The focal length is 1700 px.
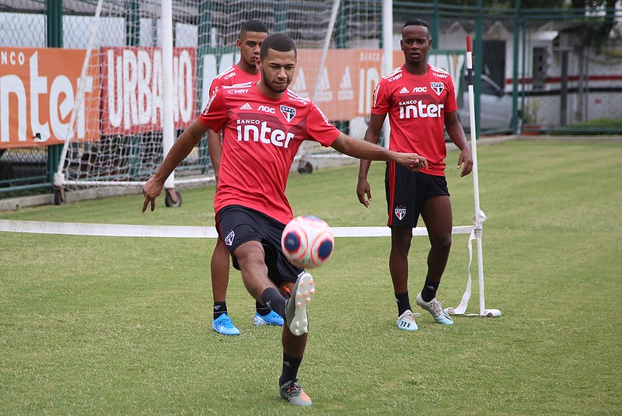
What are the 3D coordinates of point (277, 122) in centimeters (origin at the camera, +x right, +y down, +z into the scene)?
(-19, -49, 976)

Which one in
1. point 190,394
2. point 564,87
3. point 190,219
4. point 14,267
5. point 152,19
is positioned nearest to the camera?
point 190,394

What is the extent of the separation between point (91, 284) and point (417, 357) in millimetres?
4731

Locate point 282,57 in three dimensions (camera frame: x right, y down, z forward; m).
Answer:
(-0.16, -0.84, 9.48)

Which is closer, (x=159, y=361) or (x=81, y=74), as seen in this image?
(x=159, y=361)

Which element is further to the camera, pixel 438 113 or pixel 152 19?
pixel 152 19

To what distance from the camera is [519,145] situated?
4581 centimetres

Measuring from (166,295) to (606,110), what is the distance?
39.8 m

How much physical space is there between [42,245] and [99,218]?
3.41m

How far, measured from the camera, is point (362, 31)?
3962cm

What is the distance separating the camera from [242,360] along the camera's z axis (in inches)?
412

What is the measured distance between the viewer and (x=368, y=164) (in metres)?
12.4

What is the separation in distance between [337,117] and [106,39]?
31.1 ft

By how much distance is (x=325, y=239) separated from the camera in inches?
326

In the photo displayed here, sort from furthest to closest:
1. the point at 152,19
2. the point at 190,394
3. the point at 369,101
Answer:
the point at 369,101 > the point at 152,19 > the point at 190,394

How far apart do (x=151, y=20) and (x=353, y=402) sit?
20048 millimetres

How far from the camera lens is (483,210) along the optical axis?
23469 millimetres

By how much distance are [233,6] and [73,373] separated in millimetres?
22256

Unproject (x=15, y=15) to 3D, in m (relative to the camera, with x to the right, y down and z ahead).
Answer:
(-4.11, -2.69, 23.75)

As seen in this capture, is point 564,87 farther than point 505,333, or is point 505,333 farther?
point 564,87

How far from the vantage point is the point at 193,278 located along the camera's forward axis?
1530 cm

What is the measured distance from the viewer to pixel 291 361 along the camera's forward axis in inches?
345

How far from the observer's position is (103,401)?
8.90 m
